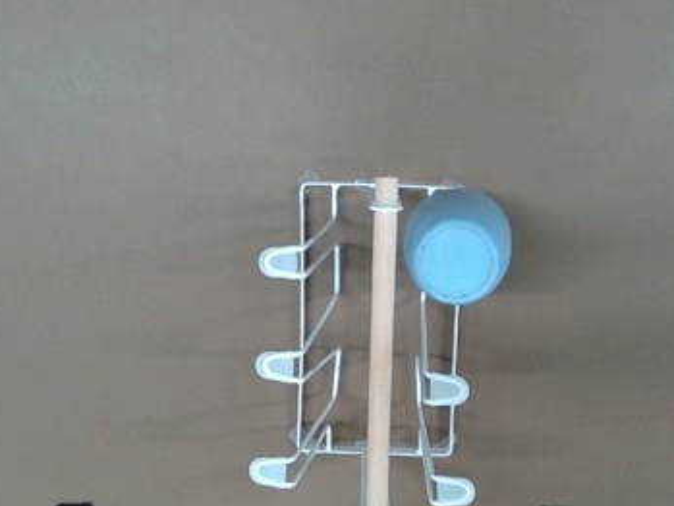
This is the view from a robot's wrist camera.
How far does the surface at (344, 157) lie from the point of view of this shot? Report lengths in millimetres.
610 millimetres.

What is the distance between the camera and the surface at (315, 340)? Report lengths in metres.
0.634 metres.

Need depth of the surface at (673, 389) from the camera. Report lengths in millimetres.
621 millimetres.

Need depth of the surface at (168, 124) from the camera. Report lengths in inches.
24.2 inches.

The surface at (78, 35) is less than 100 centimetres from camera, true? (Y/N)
Y.

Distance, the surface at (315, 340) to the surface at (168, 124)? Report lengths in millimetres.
215 millimetres.

